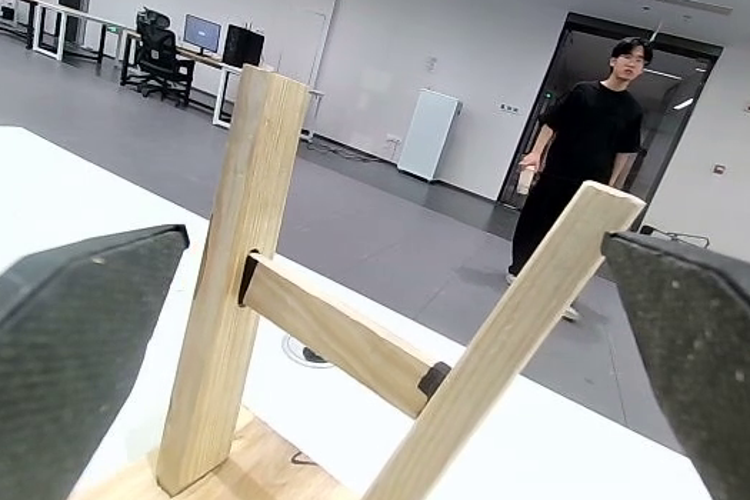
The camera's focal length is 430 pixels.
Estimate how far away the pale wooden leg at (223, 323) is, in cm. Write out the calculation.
Physical size ≈ 20.6 cm
Edge pixels: (187, 486), (278, 75)
Size in the image = sqrt((278 - 187)^2 + (486 - 75)^2) = 421 px
Depth = focal length * physical size / size in the image = 430 * 20.6 / 421 = 21.0 cm
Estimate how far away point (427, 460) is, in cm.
16.0
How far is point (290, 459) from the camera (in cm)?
24.9
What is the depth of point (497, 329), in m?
0.15
